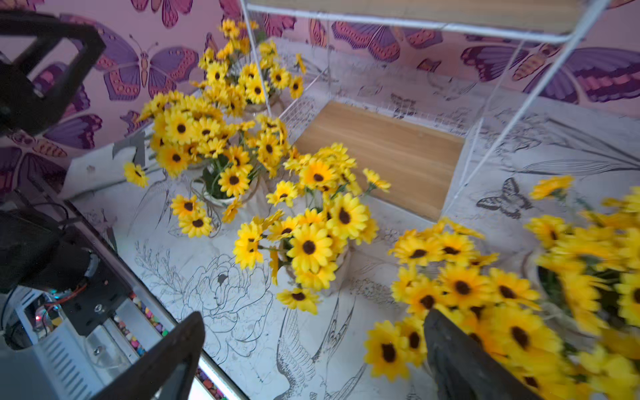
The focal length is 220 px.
How much more must the gripper move forward for its fingers to be level with the sunflower pot seen at 558,320?
(a) 146 mm
(b) 79 mm
b
How far left or right should I steer the arm to line up with the sunflower pot seen at 558,320?
(a) left: 227 mm
(b) right: 227 mm
b
